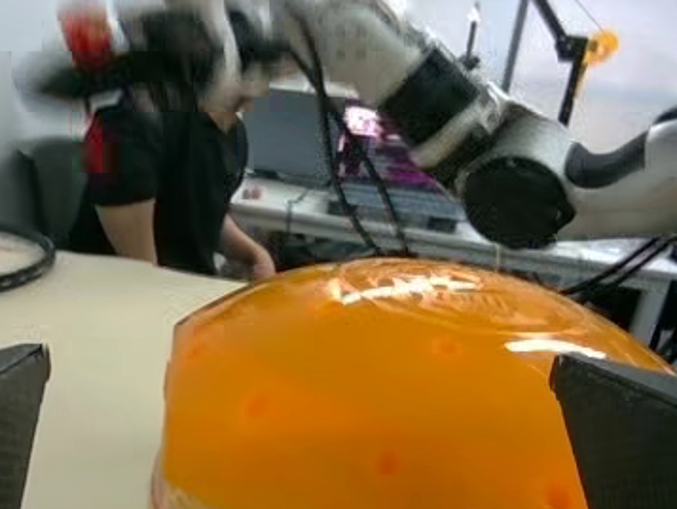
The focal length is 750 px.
### How far does pixel (74, 48) sit from pixel (666, 206) (mm)? Roughly is fine.
340 millimetres

### Say the depth of pixel (666, 206). I need it in mm. Roughly is fine.
453 millimetres

### Camera distance of pixel (391, 50) (mm)? Roughly is fine.
454 millimetres

### Of the two, pixel (74, 48) and pixel (499, 282), which one is farther back?
Pixel (74, 48)

### Tell me the distance from the camera to pixel (649, 196). I need it in mm. Roughly is fine.
454 millimetres

### If you measured from the camera, would pixel (21, 403) or pixel (406, 380) be closer?
Pixel (21, 403)

